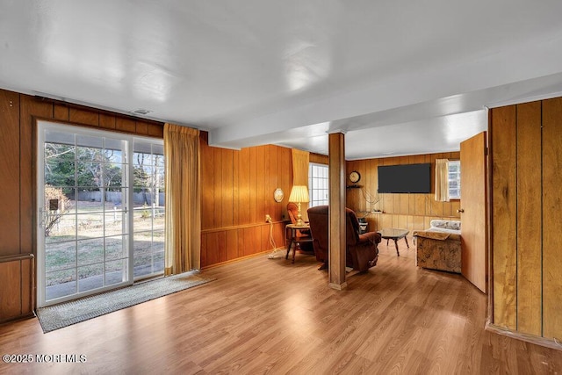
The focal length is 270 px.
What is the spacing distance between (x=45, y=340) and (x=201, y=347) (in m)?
1.38

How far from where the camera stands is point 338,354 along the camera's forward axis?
2.08 meters

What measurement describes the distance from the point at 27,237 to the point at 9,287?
1.61 feet

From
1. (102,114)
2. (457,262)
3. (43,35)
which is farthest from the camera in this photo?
(457,262)

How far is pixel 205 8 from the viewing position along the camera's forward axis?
58.7 inches

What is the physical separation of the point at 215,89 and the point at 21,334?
287cm

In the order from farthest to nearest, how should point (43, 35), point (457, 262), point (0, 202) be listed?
point (457, 262) > point (0, 202) > point (43, 35)

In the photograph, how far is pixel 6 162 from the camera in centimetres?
266

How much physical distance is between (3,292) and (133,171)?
5.80 ft

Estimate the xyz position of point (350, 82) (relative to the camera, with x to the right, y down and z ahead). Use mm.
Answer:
(663, -993, 2523)

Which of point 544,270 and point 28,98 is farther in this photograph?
point 28,98

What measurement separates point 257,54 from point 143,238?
309cm

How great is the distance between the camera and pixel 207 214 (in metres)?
4.42

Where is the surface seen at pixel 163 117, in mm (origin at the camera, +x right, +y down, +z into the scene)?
(-1619, -970, 3668)

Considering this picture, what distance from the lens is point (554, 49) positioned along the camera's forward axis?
5.88 ft

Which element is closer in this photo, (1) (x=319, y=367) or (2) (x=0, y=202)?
(1) (x=319, y=367)

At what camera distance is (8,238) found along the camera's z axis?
267 cm

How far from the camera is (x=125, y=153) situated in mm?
3619

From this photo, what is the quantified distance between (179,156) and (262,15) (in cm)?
285

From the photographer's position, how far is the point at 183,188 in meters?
4.02

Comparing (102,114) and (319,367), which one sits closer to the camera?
(319,367)

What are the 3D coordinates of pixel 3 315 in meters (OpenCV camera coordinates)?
(-2.69, 1.24, 2.58)

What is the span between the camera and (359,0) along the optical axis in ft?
4.72
